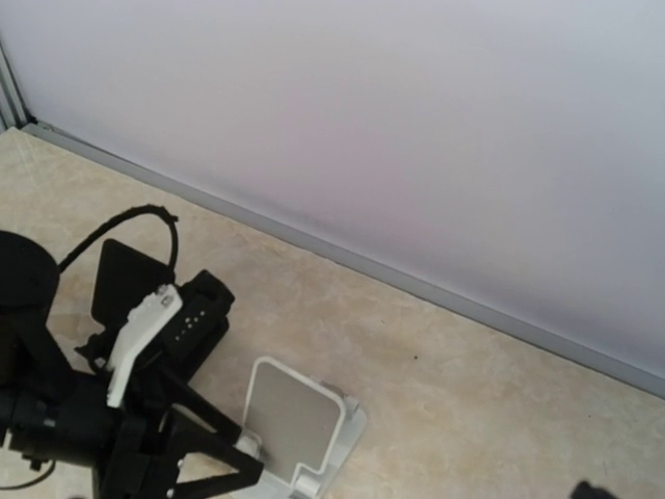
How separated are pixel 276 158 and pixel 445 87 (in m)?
0.198

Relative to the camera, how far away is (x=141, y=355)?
0.301m

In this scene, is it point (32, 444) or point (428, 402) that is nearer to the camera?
point (32, 444)

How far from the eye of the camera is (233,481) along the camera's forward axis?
314 mm

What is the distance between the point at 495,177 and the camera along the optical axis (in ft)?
1.359

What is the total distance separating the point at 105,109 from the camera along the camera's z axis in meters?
0.609

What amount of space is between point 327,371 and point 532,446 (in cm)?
17.9

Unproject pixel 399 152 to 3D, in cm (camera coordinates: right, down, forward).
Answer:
(6.2, -8.3, 44.5)

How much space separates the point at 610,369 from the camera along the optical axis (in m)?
0.456

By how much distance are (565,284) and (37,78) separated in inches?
26.78

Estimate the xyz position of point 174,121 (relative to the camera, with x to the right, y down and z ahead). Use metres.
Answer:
(-0.168, -0.141, 0.561)

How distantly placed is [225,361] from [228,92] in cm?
25.2

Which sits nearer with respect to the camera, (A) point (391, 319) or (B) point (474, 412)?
(B) point (474, 412)

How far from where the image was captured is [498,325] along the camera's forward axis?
48.8cm

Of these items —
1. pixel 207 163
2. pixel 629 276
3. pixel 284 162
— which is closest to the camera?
pixel 629 276

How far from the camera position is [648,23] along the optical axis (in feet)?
0.922

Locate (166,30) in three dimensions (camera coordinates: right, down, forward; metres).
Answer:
(-0.155, -0.211, 0.478)

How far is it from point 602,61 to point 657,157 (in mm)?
81

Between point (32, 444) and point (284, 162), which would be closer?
point (32, 444)

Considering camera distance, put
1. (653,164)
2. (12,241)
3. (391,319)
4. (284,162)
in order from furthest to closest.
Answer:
(284,162) → (391,319) → (653,164) → (12,241)

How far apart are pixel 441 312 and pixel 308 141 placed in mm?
200

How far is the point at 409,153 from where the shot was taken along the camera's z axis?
0.440 m

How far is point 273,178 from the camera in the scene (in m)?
0.544
